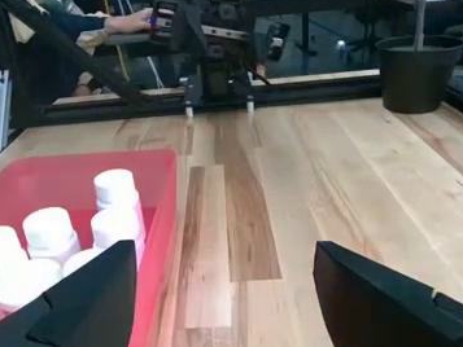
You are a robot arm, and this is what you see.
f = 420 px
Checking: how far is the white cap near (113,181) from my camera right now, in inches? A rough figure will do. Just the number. 14
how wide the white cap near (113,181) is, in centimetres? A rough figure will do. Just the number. 3
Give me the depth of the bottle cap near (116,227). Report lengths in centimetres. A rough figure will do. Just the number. 32
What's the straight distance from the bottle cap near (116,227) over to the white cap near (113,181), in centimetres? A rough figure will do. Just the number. 5
